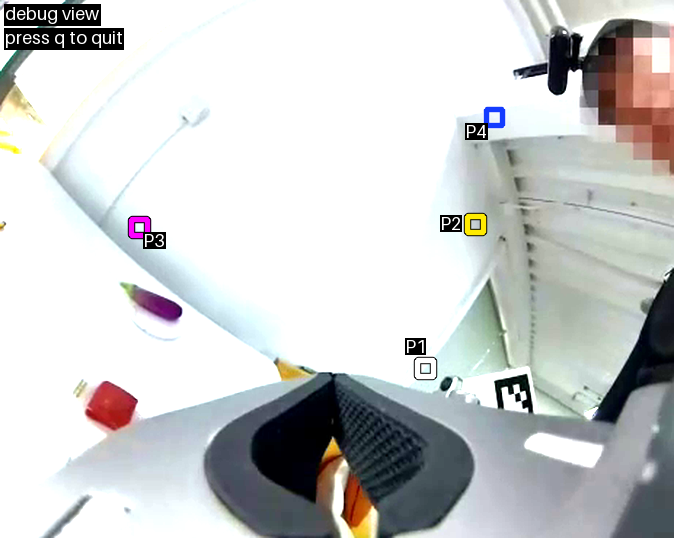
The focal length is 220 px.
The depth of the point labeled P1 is 187.3cm.
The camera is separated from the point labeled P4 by 88.5cm.
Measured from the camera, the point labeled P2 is 140.8cm away.
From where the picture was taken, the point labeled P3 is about 61.0cm away.
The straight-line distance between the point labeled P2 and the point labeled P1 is 134.1cm.
